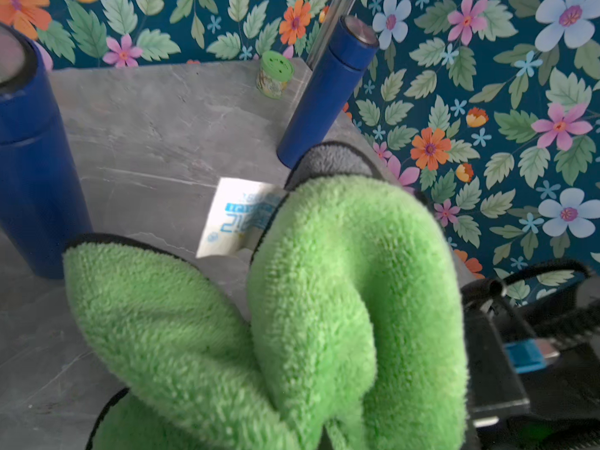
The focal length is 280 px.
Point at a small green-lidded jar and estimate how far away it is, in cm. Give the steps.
Position in the image: (276, 71)
Edges: (259, 72), (291, 78)
Apparent span = √((291 - 259)² + (78 - 72)²) = 33 px
Actual span ≈ 6.6 cm
Distance = focal length · actual span / apparent span = 280 · 6.6 / 33 = 56.0 cm
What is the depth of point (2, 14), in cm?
36.4
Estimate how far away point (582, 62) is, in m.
0.42
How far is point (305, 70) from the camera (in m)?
0.72
